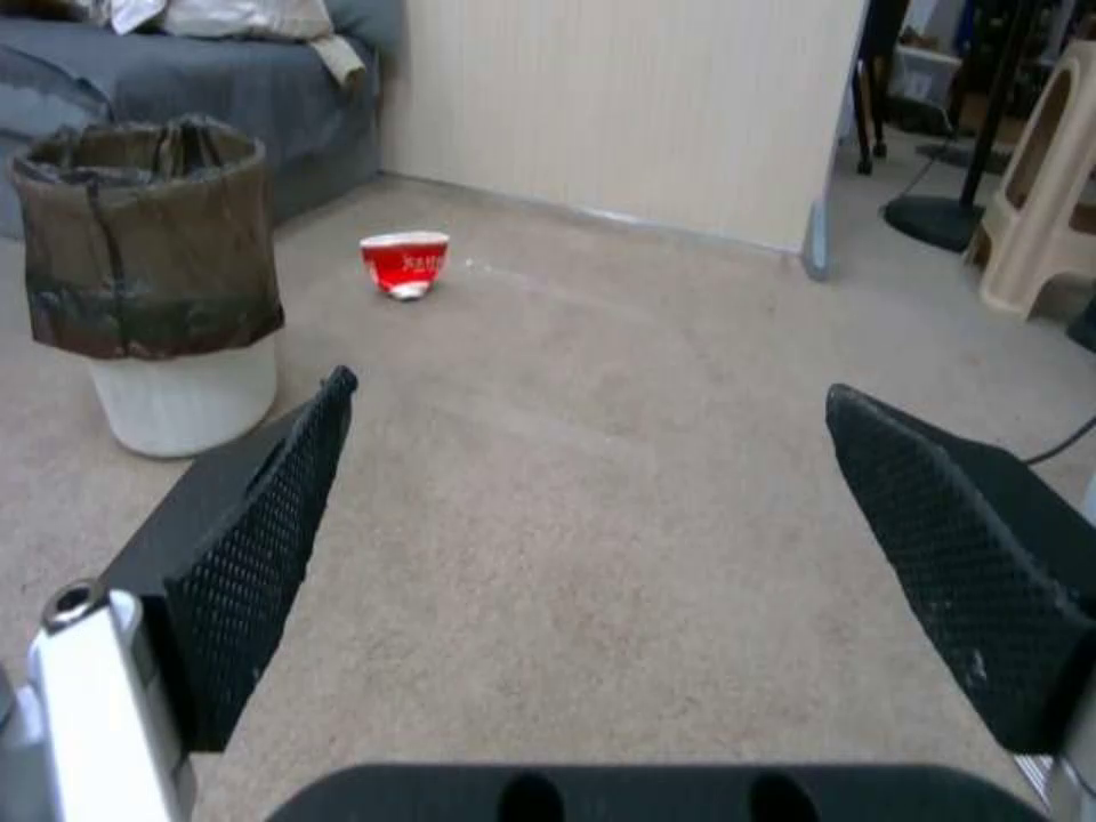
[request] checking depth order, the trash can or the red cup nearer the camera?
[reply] trash can
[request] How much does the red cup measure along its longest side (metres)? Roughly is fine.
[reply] 0.13
